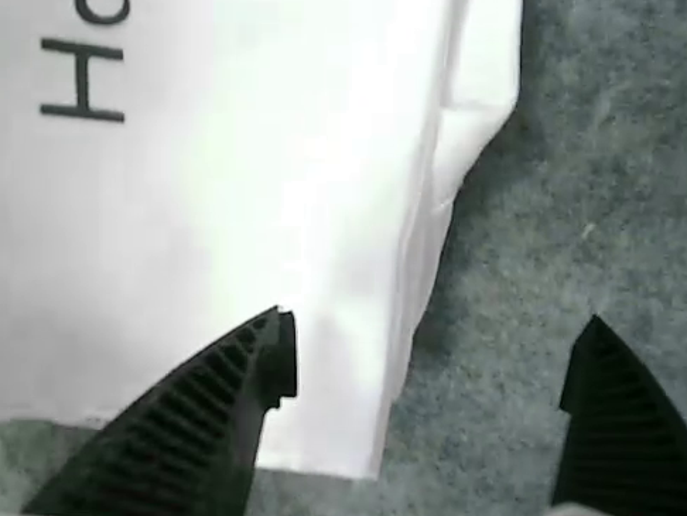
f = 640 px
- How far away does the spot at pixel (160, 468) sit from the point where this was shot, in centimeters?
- 8.9 cm.
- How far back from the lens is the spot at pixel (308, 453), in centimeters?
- 19.1 cm.
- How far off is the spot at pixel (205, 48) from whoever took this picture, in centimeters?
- 15.0 cm.
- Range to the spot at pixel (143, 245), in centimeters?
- 17.1 cm.
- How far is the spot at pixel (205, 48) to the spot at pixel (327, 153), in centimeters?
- 3.7 cm.
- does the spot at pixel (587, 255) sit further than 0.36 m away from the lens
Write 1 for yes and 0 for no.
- 0
